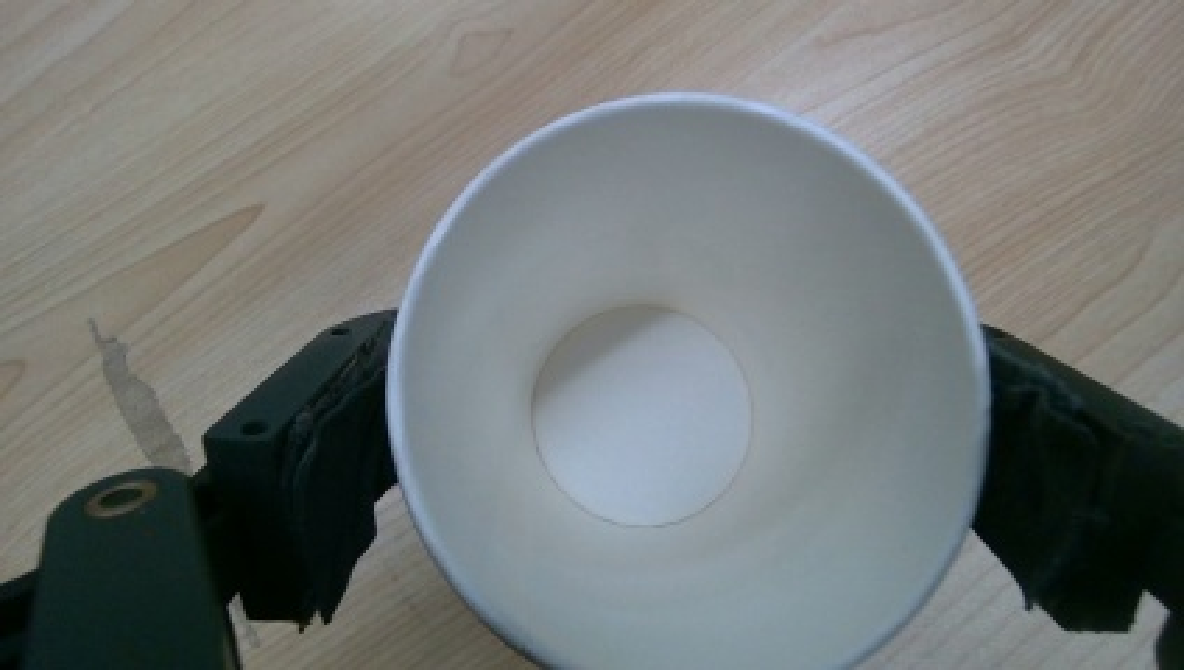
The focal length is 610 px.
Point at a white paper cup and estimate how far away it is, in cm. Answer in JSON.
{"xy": [688, 389], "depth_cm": 14.2}
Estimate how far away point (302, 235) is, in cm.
16.1
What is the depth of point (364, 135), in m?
0.167
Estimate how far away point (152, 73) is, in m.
0.172
